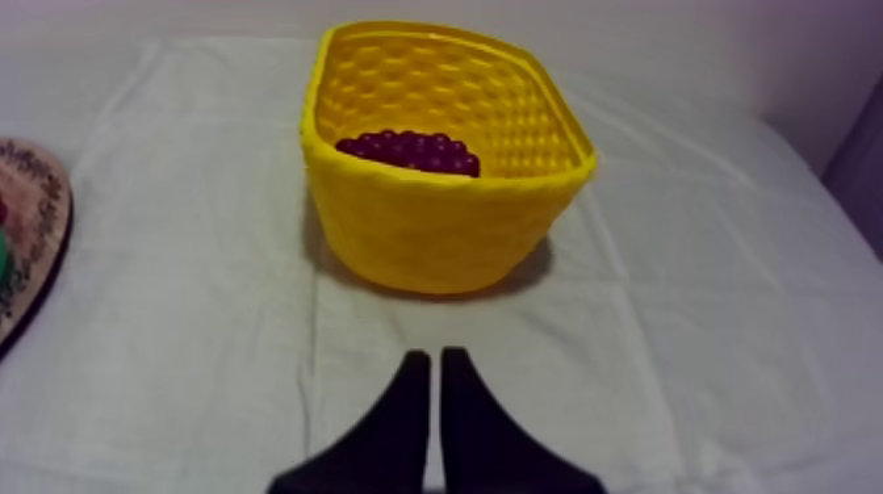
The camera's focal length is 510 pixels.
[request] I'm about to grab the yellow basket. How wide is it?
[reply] 0.159 m
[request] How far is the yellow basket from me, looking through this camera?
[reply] 0.283 m
